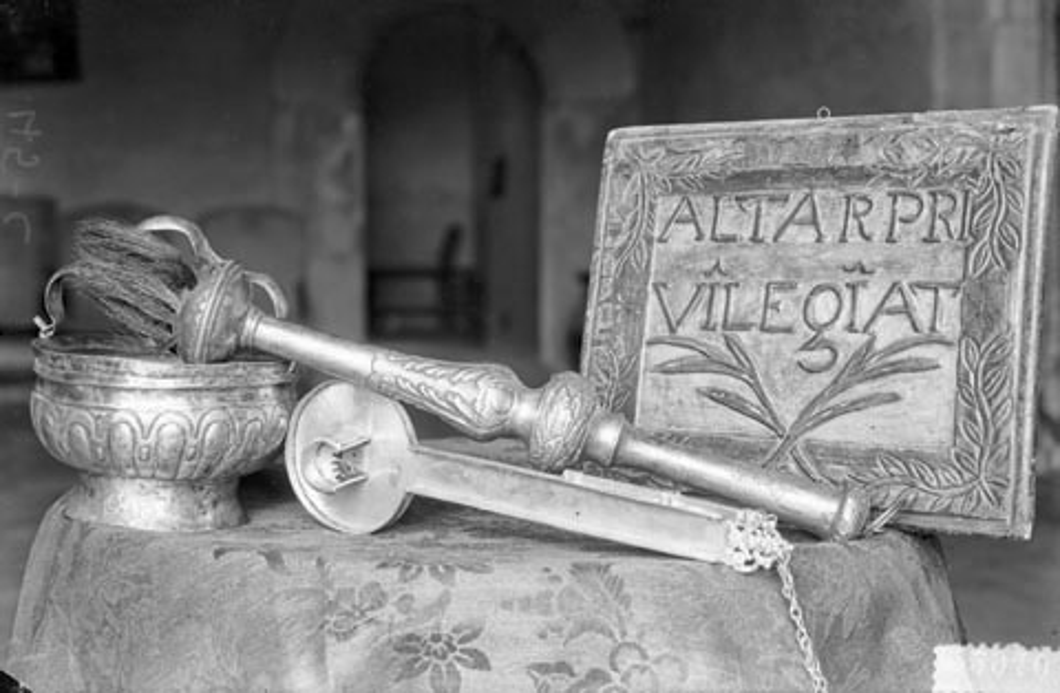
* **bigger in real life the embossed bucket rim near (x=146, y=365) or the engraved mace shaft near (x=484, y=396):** the engraved mace shaft
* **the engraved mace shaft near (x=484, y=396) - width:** 0.04 meters
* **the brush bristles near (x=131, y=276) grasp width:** 0.06 meters
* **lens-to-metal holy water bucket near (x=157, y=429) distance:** 1.28 meters
